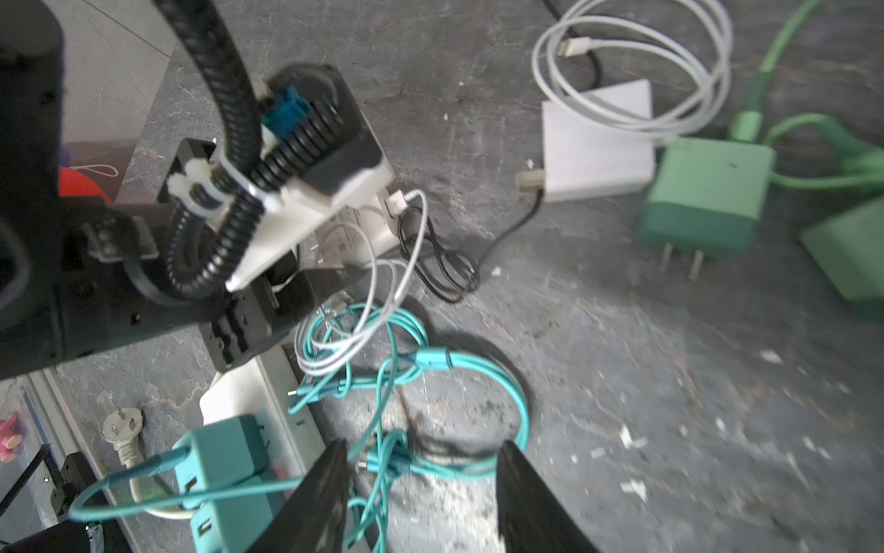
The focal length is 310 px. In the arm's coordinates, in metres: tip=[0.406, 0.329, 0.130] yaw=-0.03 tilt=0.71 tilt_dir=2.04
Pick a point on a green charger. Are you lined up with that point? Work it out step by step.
Green charger: at (708, 196)
Where the gripper would land if it went straight down: (489, 384)
Gap right in the picture ≈ 0.110 m
Gap up in the picture ≈ 0.090 m
Picture right, in the arm's axes = (cos(yaw), sin(yaw)) = (cos(-0.03), sin(-0.03)) = (1.000, -0.030)
Picture up, in the arm's axes = (-sin(yaw), cos(yaw)) = (0.030, 1.000)
Move = gap right × picture right + gap up × picture up = 0.110 × (1.000, -0.030) + 0.090 × (0.030, 1.000) = (0.113, 0.087) m
New position = tip + move = (0.406, 0.329) + (0.113, 0.087) = (0.519, 0.416) m
Length of the move = √(0.113² + 0.087²) = 0.143 m
Lined up (within 0.02 m)? 0.143 ≥ 0.02, so no
